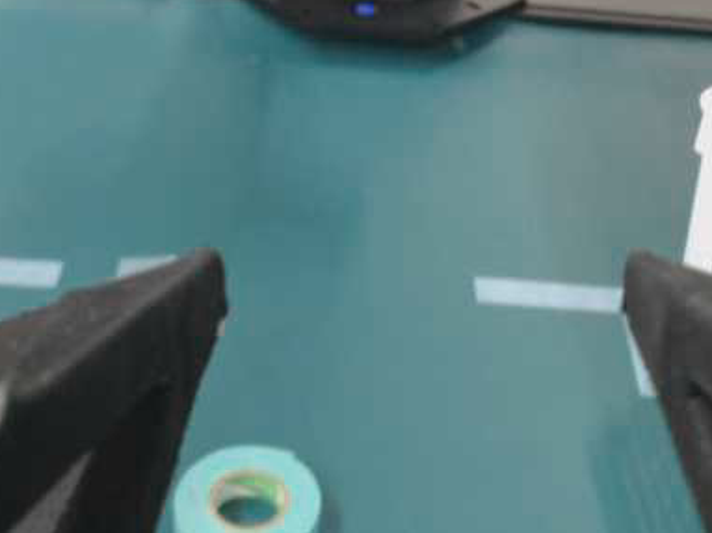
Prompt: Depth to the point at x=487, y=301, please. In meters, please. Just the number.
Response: 0.562

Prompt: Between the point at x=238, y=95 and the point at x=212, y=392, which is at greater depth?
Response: point at x=238, y=95

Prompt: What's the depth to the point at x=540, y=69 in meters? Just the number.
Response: 0.751

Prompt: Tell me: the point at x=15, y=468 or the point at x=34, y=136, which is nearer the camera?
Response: point at x=15, y=468

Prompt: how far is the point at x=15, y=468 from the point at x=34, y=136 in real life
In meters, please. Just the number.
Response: 0.577

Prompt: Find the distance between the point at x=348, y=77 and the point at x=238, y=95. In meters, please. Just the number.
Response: 0.070

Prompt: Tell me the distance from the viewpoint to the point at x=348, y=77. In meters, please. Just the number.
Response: 0.722

